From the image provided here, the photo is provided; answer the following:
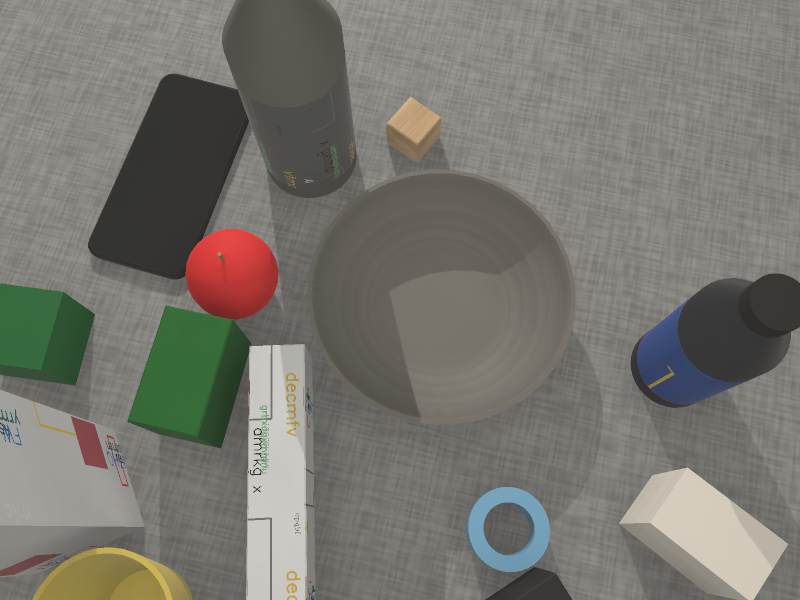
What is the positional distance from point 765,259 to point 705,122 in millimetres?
116

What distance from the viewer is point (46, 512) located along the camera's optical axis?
35.0cm

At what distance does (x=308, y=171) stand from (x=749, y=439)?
1.147 ft

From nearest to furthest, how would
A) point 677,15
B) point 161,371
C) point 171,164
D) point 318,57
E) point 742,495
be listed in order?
point 318,57
point 161,371
point 742,495
point 171,164
point 677,15

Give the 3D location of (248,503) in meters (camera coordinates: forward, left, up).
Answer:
(0.438, 0.090, -0.121)

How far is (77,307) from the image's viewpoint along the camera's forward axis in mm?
493

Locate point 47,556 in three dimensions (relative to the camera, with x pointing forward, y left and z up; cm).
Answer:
(42.6, 20.4, -14.8)

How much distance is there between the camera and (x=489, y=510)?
46.3 cm

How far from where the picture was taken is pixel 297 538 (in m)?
0.433

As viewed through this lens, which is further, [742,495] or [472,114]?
[472,114]

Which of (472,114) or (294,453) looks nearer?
(294,453)

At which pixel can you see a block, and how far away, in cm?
[191, 377], 44.4 cm

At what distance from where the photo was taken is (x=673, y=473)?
0.446 metres

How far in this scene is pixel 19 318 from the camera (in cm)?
46.6

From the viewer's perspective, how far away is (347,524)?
1.569 feet

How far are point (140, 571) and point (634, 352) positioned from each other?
0.355 meters

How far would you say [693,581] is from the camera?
1.523ft

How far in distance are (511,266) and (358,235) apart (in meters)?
0.110
